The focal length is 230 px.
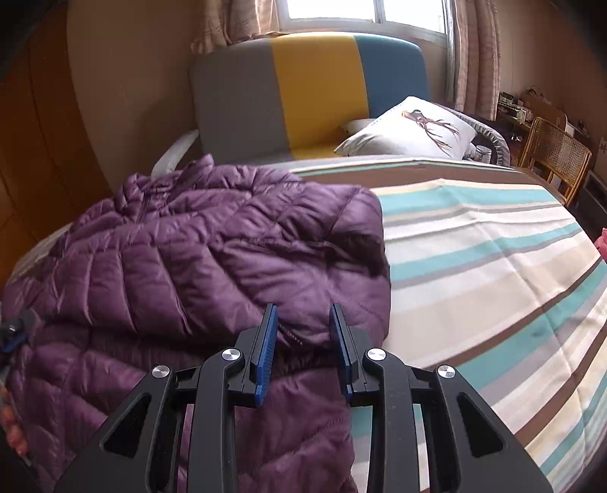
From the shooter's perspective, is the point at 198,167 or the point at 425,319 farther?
the point at 198,167

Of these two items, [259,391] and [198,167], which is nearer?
[259,391]

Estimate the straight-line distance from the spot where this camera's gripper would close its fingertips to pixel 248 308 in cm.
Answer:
3.5

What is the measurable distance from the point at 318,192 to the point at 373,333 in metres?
0.129

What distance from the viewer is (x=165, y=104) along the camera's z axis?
937mm

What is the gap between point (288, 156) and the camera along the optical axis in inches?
33.39

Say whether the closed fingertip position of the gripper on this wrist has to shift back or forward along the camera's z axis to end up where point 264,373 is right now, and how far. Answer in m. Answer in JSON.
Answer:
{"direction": "back", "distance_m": 0.053}

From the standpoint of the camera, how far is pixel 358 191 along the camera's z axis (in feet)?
0.647

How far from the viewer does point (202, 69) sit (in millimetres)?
681

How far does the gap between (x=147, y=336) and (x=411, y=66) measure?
1.295m

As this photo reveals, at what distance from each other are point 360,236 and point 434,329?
8.9 cm

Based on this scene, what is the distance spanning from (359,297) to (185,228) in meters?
0.157

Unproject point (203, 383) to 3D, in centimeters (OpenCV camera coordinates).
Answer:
(-3.2, 4.1, 6.0)

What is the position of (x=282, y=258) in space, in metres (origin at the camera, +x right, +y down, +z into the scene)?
(-0.016, 0.004, 0.160)

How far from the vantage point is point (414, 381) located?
2.58 inches

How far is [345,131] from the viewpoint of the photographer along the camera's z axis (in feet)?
2.960

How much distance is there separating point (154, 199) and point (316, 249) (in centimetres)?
24.4

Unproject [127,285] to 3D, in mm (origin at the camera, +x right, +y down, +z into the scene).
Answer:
(-139, 26, 143)

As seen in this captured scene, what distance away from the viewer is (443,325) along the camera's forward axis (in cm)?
14.5

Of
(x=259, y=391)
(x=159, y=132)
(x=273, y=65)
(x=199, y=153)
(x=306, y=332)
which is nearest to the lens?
(x=259, y=391)

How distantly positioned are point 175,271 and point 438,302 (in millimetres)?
203

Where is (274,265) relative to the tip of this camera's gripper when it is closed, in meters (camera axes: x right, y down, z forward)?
(-0.022, -0.028, 0.025)

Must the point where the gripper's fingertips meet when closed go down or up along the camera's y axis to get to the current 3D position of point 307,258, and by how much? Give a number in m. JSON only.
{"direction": "up", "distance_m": 0.032}

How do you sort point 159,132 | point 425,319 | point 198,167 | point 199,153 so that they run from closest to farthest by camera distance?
point 425,319
point 198,167
point 199,153
point 159,132

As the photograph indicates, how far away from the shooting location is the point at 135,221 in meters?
0.235

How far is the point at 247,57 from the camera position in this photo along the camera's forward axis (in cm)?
68.5

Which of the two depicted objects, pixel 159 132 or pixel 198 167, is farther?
pixel 159 132
